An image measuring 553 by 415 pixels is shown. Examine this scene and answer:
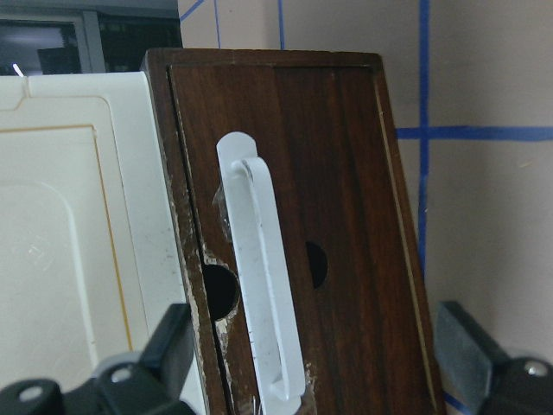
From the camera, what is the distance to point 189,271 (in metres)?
0.27

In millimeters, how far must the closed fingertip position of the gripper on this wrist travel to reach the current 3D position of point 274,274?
98

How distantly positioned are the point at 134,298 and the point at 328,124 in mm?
197

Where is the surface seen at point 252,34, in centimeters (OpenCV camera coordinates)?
(-4.4, -24.6, 58.0)

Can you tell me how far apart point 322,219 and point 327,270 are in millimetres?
40

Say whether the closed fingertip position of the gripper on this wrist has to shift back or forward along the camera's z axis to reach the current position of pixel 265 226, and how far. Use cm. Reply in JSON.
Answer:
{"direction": "forward", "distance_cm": 9.6}

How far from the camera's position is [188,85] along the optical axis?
279 mm

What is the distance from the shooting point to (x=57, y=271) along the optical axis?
24.8 centimetres

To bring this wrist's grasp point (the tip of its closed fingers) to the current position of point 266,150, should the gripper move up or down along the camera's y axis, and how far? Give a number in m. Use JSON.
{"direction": "up", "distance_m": 0.080}

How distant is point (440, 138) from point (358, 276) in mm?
128

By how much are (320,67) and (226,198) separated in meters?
0.14

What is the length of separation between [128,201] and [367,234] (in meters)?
0.19

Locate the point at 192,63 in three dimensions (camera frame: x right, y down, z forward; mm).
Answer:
(-64, -99, 283)

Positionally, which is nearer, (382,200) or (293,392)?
(293,392)

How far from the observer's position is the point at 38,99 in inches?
9.79

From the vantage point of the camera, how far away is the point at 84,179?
0.26 metres

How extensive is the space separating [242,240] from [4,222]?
14.2cm

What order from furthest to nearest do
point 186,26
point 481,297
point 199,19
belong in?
point 186,26
point 199,19
point 481,297

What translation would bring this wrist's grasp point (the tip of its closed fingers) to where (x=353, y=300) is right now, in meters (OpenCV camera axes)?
(0.046, 0.038, 0.169)

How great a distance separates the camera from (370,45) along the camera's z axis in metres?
0.37

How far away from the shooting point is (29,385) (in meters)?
0.09

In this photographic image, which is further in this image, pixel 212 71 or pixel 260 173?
pixel 212 71

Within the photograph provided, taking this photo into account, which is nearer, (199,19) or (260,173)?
(260,173)

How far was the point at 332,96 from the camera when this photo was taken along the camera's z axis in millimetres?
336

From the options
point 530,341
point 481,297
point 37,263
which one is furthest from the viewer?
point 481,297

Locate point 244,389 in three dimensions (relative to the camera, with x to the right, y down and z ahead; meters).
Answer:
(-0.027, 0.125, 0.276)

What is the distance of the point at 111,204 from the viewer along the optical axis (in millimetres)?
262
